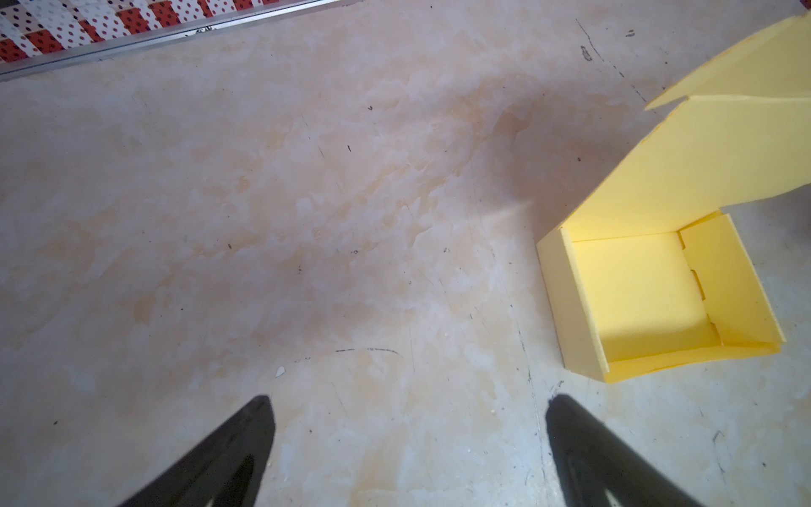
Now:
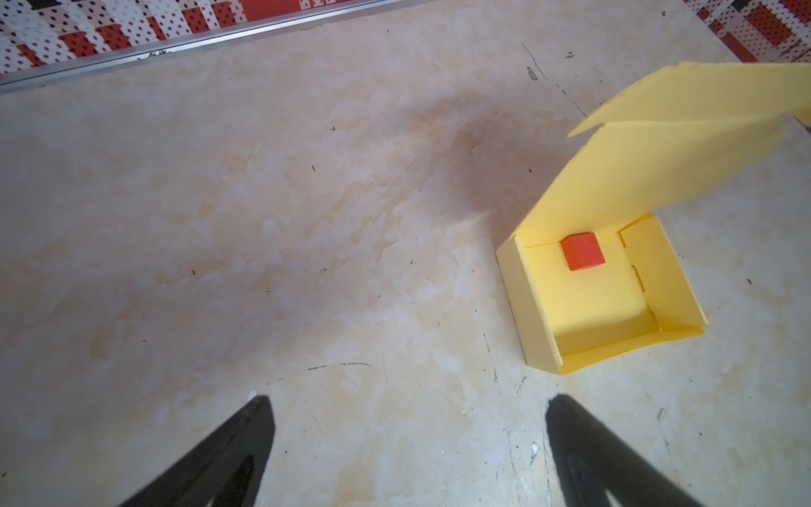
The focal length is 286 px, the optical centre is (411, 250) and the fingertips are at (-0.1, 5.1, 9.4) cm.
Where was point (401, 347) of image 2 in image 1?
[430, 337]
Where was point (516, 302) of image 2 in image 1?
[558, 300]
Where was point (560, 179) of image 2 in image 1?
[626, 162]
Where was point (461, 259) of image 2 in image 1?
[498, 250]
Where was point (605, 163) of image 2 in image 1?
[682, 147]
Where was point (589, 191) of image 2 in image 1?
[655, 180]
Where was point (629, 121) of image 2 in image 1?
[718, 94]
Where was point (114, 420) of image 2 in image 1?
[153, 382]
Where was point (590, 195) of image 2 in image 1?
[656, 185]
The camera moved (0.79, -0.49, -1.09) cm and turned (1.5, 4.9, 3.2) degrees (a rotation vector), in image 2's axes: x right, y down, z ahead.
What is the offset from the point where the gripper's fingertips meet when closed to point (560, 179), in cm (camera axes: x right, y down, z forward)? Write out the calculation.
Same point in image 1: (626, 162)
Lens distortion: small
Corrected for the turn = (626, 162) rotated by (-1.5, -4.9, -3.2) degrees = (584, 164)
Parallax in x = 584 - 560 = 24 px
Pixels from centre = 584 - 411 = 173 px
Depth = (focal length · move right - pixels from centre · move ahead) / parallax = (286 · 0.79 - 173 · (-1.09)) / 24 = (225.94 - (-188.57)) / 24 = 414.51 / 24 = 17.3 cm
Right of the camera ≈ 9.0 cm
Down from the camera ≈ -4.0 cm
From the fingertips = (right, down, depth) - fingertips = (9.0, -4.0, 17.3) - (-0.1, 5.1, 9.4) = (9.1, -9.1, 7.9) cm
Between the fingers? no
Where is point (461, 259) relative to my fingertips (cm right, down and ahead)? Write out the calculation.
Same point in image 1: (498, 250)
Lens distortion: small
Corrected for the turn = (498, 250) rotated by (-1.5, -4.9, -3.2) degrees = (472, 253)
Parallax in x = 472 - 461 = 11 px
Pixels from centre = 472 - 411 = 61 px
Depth = (focal length · move right - pixels from centre · move ahead) / parallax = (286 · 0.79 - 61 · (-1.09)) / 11 = (225.94 - (-66.49)) / 11 = 292.43 / 11 = 26.6 cm
Right of the camera = (x - centre x) · depth / focal length = (461 - 411) · 26.6 / 286 = 4.7 cm
Down from the camera = (y - centre y) · depth / focal length = (259 - 250) · 26.6 / 286 = 0.8 cm
From the fingertips = (right, down, depth) - fingertips = (4.7, 0.8, 26.6) - (-0.1, 5.1, 9.4) = (4.8, -4.3, 17.2) cm
Between the fingers? no
